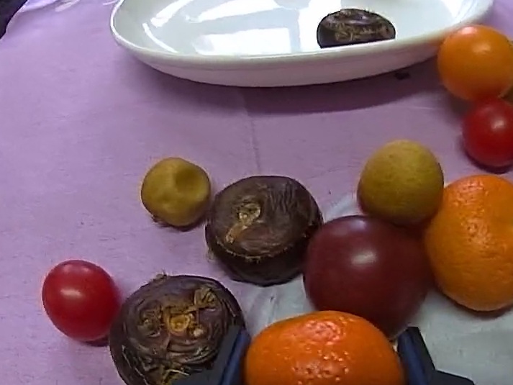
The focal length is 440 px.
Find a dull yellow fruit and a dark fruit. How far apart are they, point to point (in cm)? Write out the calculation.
Dull yellow fruit: at (175, 188), depth ≈ 16.1 cm
Dark fruit: at (366, 266), depth ≈ 12.2 cm
Gap in the image plane ≈ 7.3 cm
Depth gap = 16.1 - 12.2 = 3.9 cm
Distance = √(gap in the image plane² + depth gap²) = √(7.3² + 3.9²) = 8.3 cm
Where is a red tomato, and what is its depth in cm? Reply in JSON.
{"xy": [78, 292], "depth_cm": 13.1}
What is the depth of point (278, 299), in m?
0.15
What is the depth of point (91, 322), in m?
0.13
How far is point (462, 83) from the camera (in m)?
0.18
